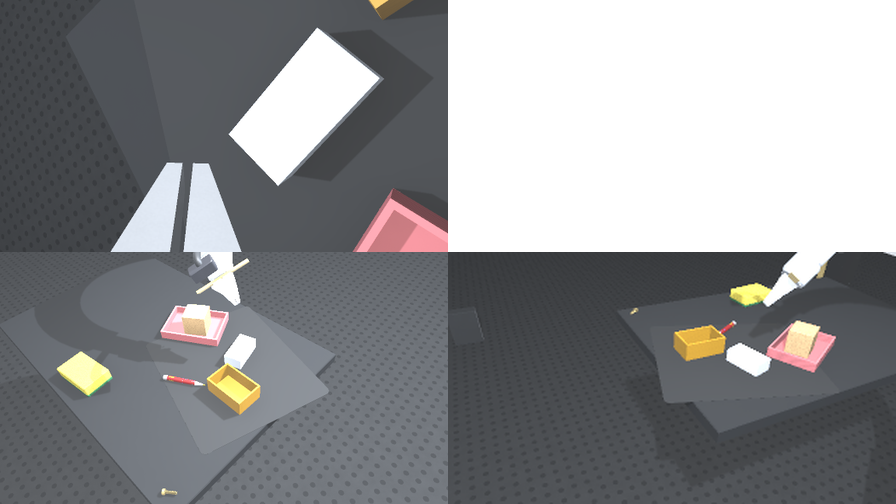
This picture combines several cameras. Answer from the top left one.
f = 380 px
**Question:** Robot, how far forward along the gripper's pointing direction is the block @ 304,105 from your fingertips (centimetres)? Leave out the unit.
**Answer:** 9.0

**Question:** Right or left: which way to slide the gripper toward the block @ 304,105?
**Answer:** right

